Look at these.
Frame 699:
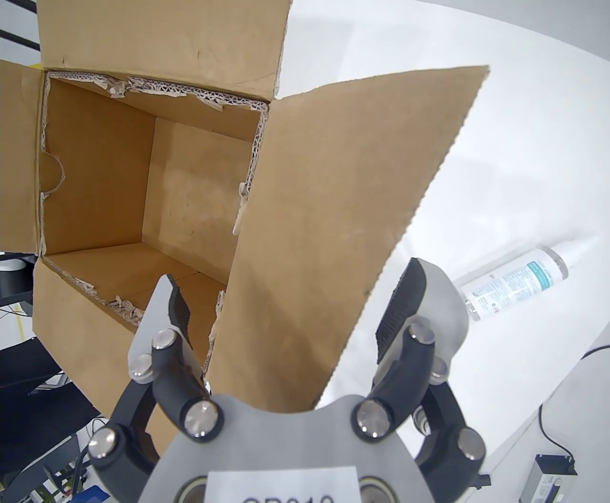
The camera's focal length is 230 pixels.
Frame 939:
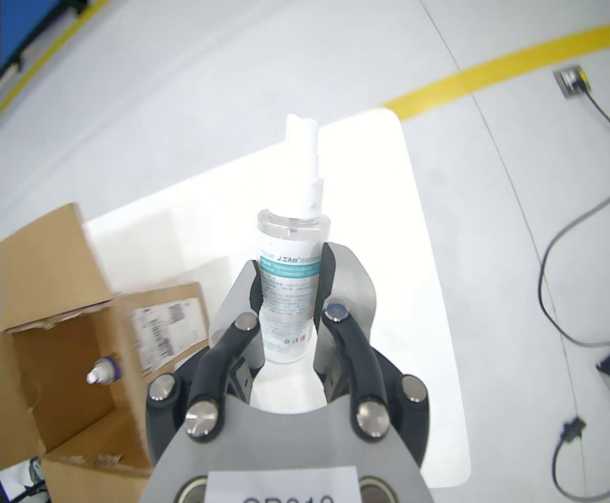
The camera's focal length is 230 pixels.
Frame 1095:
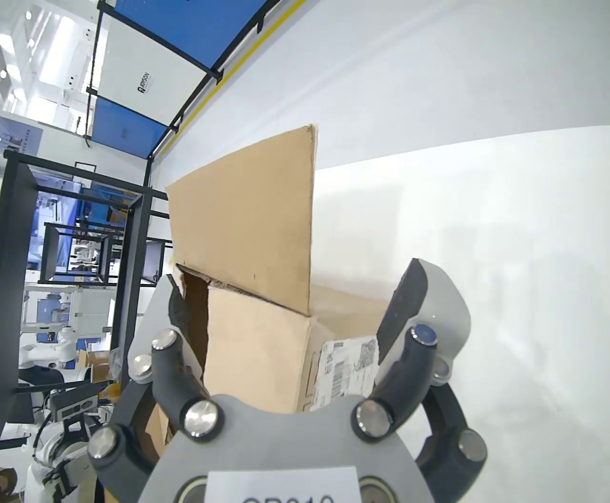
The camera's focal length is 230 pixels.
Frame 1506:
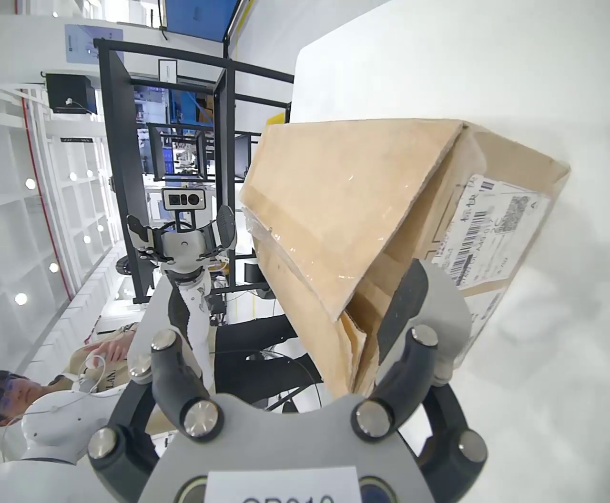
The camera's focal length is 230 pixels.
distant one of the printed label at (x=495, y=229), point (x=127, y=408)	The printed label at (x=495, y=229).
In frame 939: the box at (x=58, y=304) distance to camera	282 millimetres.
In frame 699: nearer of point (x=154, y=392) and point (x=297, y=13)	Point (x=154, y=392).
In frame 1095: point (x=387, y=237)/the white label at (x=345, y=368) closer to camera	The white label at (x=345, y=368).
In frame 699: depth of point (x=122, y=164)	353 millimetres.
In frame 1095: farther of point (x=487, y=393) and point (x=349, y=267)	Point (x=349, y=267).
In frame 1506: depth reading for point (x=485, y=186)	130 millimetres.
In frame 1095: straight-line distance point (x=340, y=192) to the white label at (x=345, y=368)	248 millimetres.
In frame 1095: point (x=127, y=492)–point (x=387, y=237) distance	295 millimetres.
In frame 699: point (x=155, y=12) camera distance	151 millimetres.
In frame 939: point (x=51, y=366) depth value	383 millimetres.
